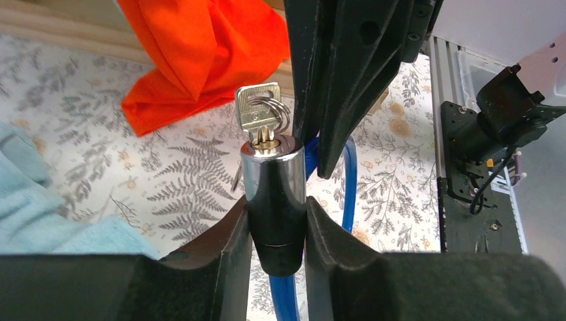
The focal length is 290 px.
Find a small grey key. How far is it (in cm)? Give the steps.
Location: (258, 120)
Edges: (256, 85), (262, 141)
Apparent size = sqrt((262 - 256)^2 + (141 - 85)^2) = 56 px
Real size: about 2.1 cm
Depth = focal length * real size / apparent size = 290 * 2.1 / 56 = 10.9 cm
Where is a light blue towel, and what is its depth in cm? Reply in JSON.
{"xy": [36, 232], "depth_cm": 26.1}
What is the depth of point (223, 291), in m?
0.062
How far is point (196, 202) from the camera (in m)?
0.341
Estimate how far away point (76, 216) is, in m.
0.305
